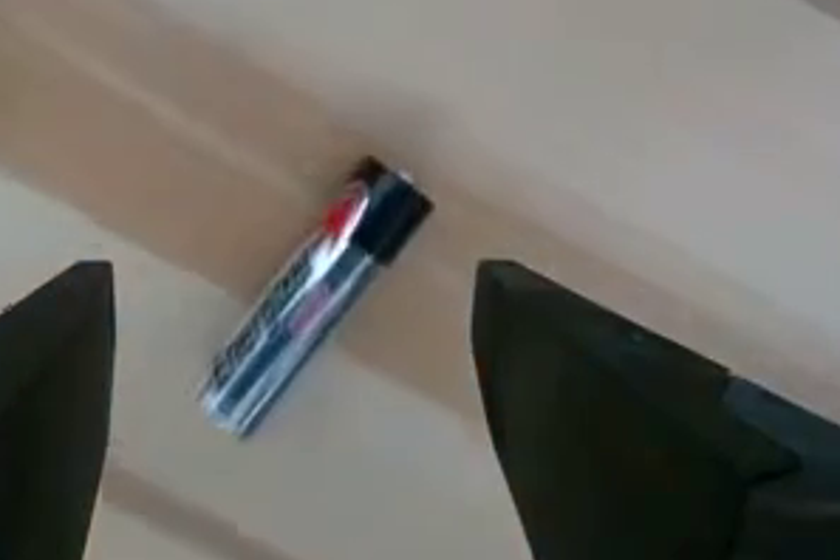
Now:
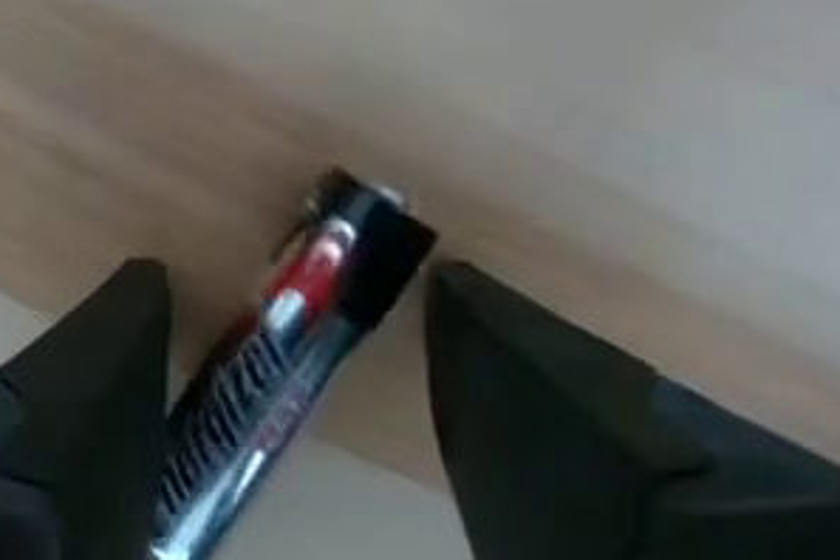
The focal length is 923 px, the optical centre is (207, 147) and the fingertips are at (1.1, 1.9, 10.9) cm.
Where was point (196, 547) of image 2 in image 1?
[250, 412]
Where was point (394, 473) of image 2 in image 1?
[397, 379]
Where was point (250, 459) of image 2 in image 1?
[293, 350]
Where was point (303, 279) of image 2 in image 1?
[345, 223]
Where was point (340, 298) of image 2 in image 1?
[362, 241]
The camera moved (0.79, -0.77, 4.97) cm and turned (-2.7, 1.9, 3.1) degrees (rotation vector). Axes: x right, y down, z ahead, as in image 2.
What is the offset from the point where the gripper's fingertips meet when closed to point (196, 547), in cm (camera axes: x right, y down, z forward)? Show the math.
In image 1: (250, 412)
Lens distortion: small
Corrected for the turn = (250, 412) rotated by (2.7, -1.9, -3.1) degrees = (232, 363)
Disparity in y = 363 − 547 = -184 px
Pixels from centre = 363 − 147 = 216 px
Depth = (focal length × move down − pixels from centre × move ahead) / disparity = (923 × (-0.77) − 216 × 4.97) / (-184) = (-710.71 − 1073.52) / (-184) = -1784.23 / (-184) = 9.7 cm
Right of the camera = (x − centre x) × depth / focal length = (196 − 207) × 9.7 / 923 = -0.1 cm
Down from the camera = (y − centre y) × depth / focal length = (547 − 147) × 9.7 / 923 = 4.2 cm
Offset = (right, down, depth) − fingertips = (-0.1, 4.2, 9.7) − (1.1, 1.9, 10.9) = (-1.2, 2.3, -1.2) cm
If I closed now, would that point be between the fingertips? maybe
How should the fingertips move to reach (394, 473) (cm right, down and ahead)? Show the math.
In image 1: (397, 379)
Lens distortion: small
Corrected for the turn = (397, 379) rotated by (2.7, -1.9, -3.1) degrees = (374, 322)
Disparity in y = 322 − 473 = -151 px
Pixels from centre = 322 − 147 = 175 px
Depth = (focal length × move down − pixels from centre × move ahead) / disparity = (923 × (-0.77) − 175 × 4.97) / (-151) = (-710.71 − 869.75) / (-151) = -1580.46 / (-151) = 10.5 cm
Right of the camera = (x − centre x) × depth / focal length = (394 − 207) × 10.5 / 923 = 2.1 cm
Down from the camera = (y − centre y) × depth / focal length = (473 − 147) × 10.5 / 923 = 3.7 cm
Offset = (right, down, depth) − fingertips = (2.1, 3.7, 10.5) − (1.1, 1.9, 10.9) = (1.0, 1.8, -0.4) cm
If I closed now, would that point be between the fingertips? maybe
